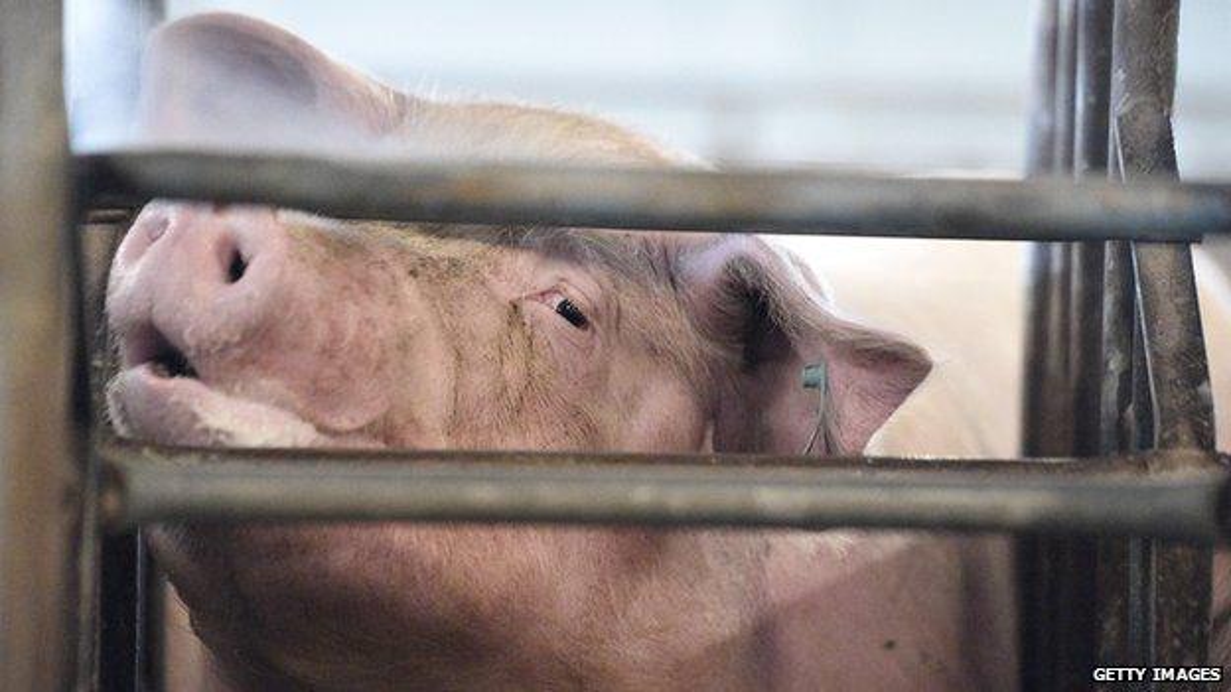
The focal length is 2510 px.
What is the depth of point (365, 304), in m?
1.273
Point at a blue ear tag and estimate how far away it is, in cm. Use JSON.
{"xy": [821, 387], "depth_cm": 140.2}
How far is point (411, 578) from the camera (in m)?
1.298
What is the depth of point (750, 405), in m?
1.518
